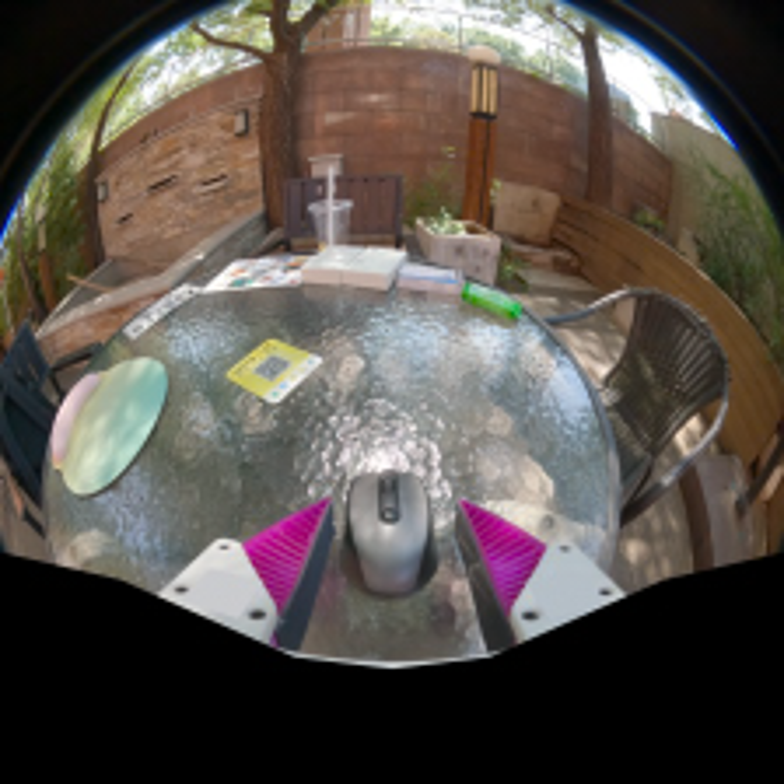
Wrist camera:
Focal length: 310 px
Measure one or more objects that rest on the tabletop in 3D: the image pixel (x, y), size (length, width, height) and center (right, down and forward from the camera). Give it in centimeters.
- gray computer mouse: [386, 516]; [7.9, 5.1, 3.6]; [-0.2, 9.3, 18.4] cm

